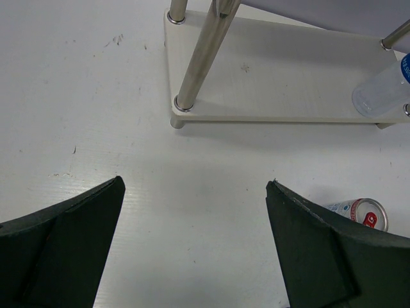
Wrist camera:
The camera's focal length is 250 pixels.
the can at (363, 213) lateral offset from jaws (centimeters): 20 right
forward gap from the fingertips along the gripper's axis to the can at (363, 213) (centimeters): 6
